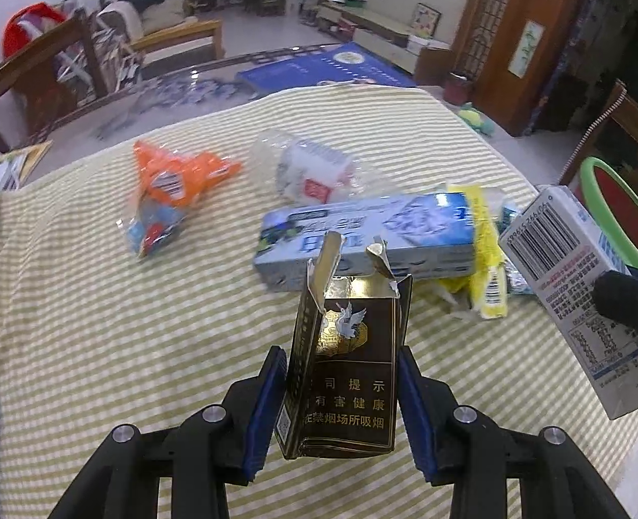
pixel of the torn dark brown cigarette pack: (x=347, y=374)
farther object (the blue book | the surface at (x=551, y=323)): The blue book.
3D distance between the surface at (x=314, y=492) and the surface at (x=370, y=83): 529mm.
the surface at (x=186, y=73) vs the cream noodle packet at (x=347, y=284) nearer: Not found.
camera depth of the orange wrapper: 216mm.
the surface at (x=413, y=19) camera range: 2207mm.
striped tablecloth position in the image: (x=86, y=323)
